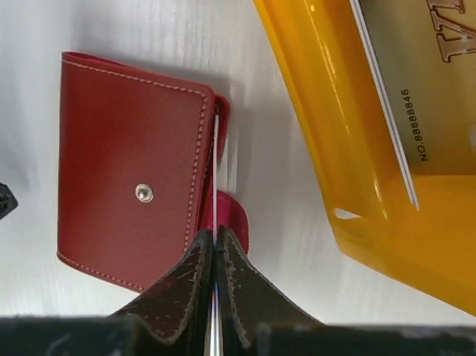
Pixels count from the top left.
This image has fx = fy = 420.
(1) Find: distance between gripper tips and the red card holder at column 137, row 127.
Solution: 6.0 centimetres
